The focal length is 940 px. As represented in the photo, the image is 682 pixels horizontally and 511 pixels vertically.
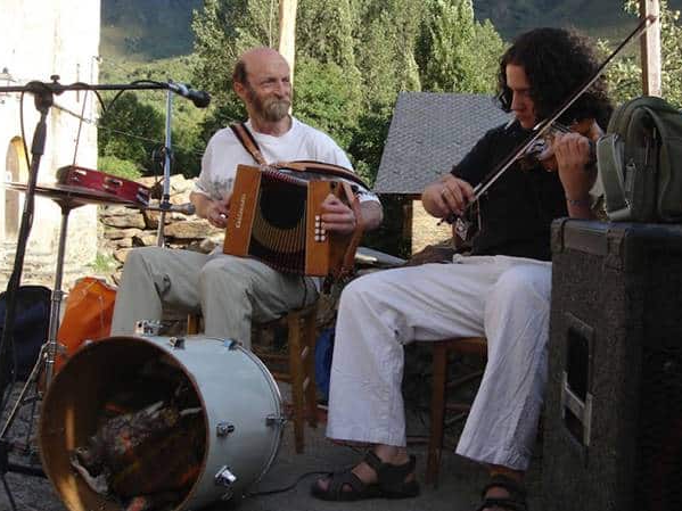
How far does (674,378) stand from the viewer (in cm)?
168

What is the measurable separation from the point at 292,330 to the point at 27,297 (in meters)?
2.07

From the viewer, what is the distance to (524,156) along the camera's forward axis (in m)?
2.88

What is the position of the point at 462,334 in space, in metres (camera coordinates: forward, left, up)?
(2.91, -0.38, -0.24)

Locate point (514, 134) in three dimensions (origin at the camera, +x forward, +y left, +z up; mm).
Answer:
(3156, -580, 405)

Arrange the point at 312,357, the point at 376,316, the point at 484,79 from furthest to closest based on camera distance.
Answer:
the point at 484,79 → the point at 312,357 → the point at 376,316

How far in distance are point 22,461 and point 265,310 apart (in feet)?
3.18

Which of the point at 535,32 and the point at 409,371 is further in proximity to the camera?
the point at 409,371

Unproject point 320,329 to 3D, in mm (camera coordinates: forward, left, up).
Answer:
(4638, 101, -364)

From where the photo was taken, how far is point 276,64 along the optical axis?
3820 millimetres

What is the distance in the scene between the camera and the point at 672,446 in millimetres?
1683

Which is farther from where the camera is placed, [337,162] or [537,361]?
[337,162]

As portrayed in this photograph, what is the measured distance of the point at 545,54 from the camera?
297cm

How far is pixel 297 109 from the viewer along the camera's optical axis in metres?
23.8

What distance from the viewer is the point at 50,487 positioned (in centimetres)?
298

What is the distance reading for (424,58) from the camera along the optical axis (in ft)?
129

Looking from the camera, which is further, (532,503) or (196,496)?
(532,503)

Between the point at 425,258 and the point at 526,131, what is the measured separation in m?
1.25

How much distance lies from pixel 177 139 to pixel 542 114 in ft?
89.0

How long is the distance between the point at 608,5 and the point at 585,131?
259ft

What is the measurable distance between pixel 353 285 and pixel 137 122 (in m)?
22.9

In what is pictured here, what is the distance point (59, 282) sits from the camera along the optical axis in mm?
3341

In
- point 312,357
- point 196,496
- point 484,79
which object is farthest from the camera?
point 484,79
